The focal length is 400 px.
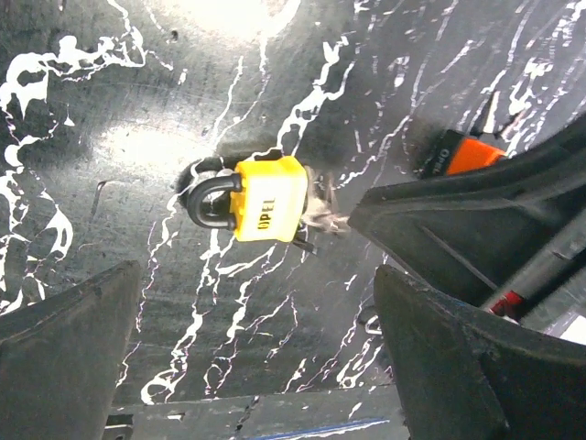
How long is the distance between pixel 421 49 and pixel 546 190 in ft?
0.42

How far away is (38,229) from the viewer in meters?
0.19

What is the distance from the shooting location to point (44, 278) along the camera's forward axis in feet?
0.66

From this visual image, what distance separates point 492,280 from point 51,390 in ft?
0.60

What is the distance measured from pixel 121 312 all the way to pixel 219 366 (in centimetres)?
20.3

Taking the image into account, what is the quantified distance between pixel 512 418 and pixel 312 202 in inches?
8.13

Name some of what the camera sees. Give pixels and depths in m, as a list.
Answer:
- padlock (269, 197): 0.215 m

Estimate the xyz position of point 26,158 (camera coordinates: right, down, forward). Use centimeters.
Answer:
(-12.1, -2.8, 16.9)

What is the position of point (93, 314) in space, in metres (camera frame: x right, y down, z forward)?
(-0.055, 0.026, 0.105)

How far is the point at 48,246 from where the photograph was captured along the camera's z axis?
0.19 meters

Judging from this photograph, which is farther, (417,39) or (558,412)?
(417,39)

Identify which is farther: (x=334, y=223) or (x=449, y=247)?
(x=334, y=223)

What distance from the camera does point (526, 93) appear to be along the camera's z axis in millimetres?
329

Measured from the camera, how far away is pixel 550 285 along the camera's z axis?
0.19 meters

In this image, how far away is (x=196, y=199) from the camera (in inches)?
8.34

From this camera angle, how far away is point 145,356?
264 mm

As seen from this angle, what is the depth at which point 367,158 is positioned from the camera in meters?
0.28

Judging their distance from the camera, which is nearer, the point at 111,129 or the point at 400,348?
the point at 400,348
